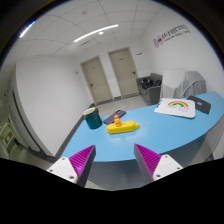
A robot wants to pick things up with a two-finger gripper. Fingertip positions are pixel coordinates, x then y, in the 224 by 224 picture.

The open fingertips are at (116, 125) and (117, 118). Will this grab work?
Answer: Yes

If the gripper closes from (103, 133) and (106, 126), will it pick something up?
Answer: No

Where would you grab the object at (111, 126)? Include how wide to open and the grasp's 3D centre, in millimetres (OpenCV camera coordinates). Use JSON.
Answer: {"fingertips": [[112, 122], [122, 120]], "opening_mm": 54, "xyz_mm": [28, 50, 446]}

